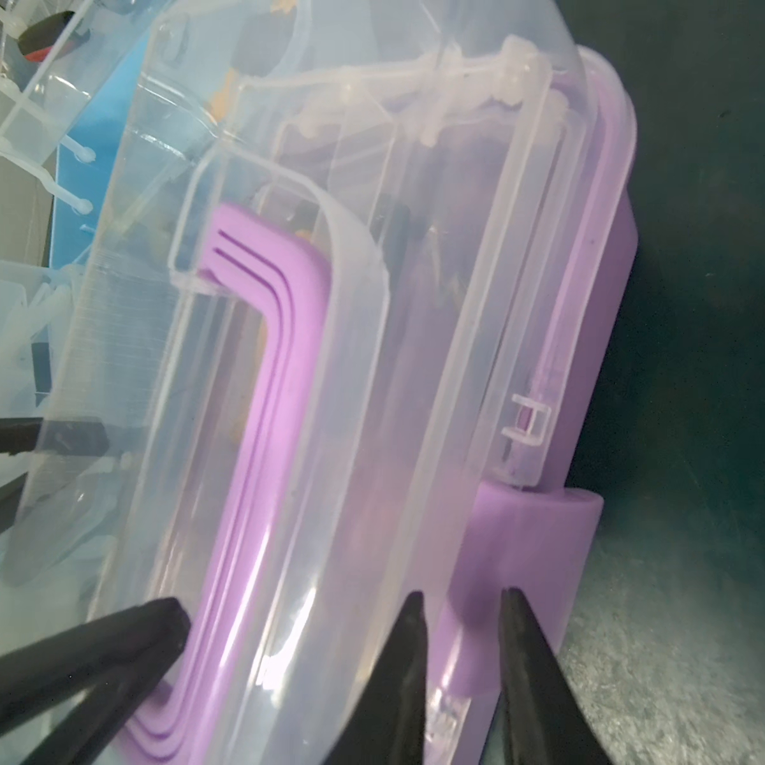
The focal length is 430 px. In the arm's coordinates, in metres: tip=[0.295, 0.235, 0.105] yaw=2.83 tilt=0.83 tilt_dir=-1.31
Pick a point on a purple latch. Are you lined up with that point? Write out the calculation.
Purple latch: pixel (533, 550)
Where the gripper would land if lowered straight down: (467, 612)
Offset right in the picture ~ 0.012 m
Offset up in the picture ~ 0.012 m
Picture right, in the arm's axes = (cos(yaw), sin(yaw)) = (cos(2.83), sin(2.83)) = (-0.952, 0.307)
Picture up, in the arm's axes = (-sin(yaw), cos(yaw)) = (-0.307, -0.952)
Move = offset right * picture right + offset up * picture up = 0.012 * (-0.952, 0.307) + 0.012 * (-0.307, -0.952) = (-0.015, -0.008) m
New position = tip + move = (0.295, 0.235) + (-0.015, -0.008) = (0.280, 0.227) m
Length of the move = sqrt((-0.015)**2 + (-0.008)**2) = 0.017 m
Lined up (within 0.02 m)? 0.017 < 0.02, so yes
